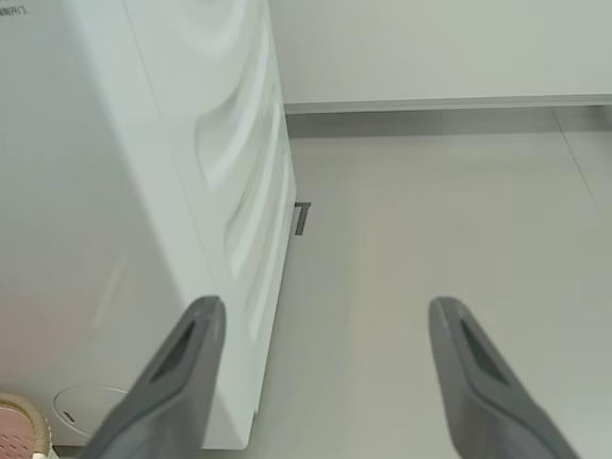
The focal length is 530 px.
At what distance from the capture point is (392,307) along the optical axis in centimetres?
67.3

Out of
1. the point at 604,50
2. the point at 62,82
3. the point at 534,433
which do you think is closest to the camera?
the point at 534,433

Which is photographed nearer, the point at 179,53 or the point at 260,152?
the point at 179,53

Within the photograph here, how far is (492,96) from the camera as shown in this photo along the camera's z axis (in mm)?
926

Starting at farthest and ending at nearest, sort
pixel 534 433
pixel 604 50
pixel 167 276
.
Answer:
pixel 604 50, pixel 167 276, pixel 534 433

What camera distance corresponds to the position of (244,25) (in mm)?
571

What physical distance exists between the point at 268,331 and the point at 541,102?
642 mm

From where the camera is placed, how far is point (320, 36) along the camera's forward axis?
90.0 centimetres

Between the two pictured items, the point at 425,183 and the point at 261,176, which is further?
the point at 425,183

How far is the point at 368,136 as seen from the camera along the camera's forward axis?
3.469 ft

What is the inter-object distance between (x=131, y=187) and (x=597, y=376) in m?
0.521

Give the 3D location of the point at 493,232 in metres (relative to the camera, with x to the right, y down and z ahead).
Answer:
(0.272, 0.005, 0.774)

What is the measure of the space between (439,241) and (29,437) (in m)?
0.578

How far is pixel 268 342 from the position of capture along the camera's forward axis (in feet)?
1.993

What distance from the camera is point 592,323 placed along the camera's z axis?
616mm

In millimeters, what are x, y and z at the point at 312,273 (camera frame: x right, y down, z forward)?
(5, 62, 745)

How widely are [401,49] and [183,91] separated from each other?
23.67 inches

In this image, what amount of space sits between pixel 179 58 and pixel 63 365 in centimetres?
25.6

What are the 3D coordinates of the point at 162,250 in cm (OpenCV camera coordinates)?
(-9.3, 1.4, 33.3)

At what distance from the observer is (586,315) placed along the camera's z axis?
0.625 meters

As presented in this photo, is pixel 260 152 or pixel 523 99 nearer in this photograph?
pixel 260 152

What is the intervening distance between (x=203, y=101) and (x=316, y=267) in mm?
373

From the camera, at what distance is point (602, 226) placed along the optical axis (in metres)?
0.756
